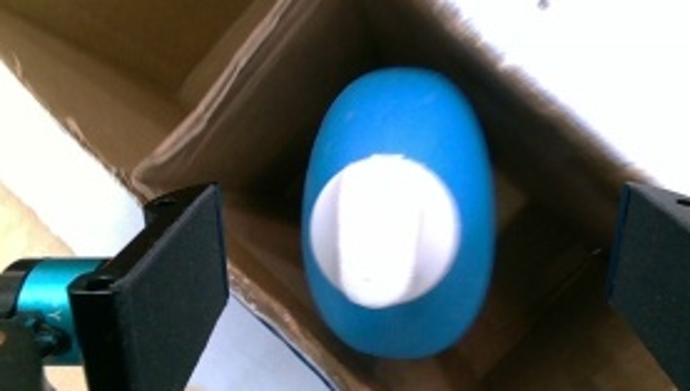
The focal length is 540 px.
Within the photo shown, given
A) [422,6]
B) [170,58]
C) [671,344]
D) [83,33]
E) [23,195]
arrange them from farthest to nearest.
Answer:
[23,195]
[170,58]
[83,33]
[422,6]
[671,344]

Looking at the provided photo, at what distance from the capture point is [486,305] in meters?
0.293

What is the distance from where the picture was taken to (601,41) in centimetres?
29.6

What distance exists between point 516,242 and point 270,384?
0.163 m

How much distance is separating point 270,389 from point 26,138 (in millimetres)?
225

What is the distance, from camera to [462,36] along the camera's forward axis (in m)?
0.156

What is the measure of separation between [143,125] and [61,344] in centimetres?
15.2

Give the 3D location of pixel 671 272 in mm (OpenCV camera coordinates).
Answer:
(53, 12, 84)

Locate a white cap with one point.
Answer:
(387,230)

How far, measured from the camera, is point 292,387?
0.313 meters

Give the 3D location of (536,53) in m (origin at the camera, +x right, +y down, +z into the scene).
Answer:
(0.109, -0.081, 0.302)

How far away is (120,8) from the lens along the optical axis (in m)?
0.240

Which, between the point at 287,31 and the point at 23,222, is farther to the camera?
the point at 23,222

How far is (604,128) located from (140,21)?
0.245m

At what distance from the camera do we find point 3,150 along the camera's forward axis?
0.359 meters

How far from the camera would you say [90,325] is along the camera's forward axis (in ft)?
0.227

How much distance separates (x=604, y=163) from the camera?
0.514ft

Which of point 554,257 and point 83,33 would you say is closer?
point 83,33
